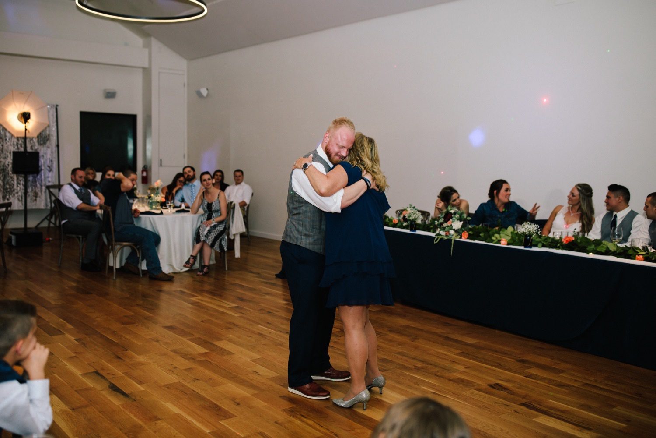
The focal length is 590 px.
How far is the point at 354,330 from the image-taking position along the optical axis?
11.2 feet

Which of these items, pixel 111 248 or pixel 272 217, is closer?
pixel 111 248

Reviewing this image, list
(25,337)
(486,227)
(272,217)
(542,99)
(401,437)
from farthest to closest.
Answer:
1. (272,217)
2. (542,99)
3. (486,227)
4. (25,337)
5. (401,437)

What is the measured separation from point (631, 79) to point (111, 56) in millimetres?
10769

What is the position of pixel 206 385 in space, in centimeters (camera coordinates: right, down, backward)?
(-80, 110, -391)

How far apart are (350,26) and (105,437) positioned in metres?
8.04

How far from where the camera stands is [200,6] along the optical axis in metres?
7.60

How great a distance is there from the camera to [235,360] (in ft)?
14.5

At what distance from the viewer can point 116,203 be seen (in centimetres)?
745

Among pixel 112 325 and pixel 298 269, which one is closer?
pixel 298 269

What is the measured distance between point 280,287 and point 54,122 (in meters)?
8.01

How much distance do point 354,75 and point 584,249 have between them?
5680mm

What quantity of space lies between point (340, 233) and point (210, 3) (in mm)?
9017

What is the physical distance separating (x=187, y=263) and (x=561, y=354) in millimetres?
4979

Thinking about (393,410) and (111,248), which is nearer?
(393,410)

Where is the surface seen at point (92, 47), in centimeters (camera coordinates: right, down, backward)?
(-511, -371, -1283)

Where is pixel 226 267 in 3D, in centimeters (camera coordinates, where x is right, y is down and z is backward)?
(-141, 68, -823)

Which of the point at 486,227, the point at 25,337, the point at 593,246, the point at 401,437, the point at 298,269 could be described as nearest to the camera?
the point at 401,437

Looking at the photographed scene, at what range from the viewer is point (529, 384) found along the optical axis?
13.3ft

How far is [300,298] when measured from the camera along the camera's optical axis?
3.58 m

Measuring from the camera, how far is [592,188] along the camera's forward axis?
6.69 metres

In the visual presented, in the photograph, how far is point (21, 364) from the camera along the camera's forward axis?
1910mm

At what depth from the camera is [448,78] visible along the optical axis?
8.16 meters
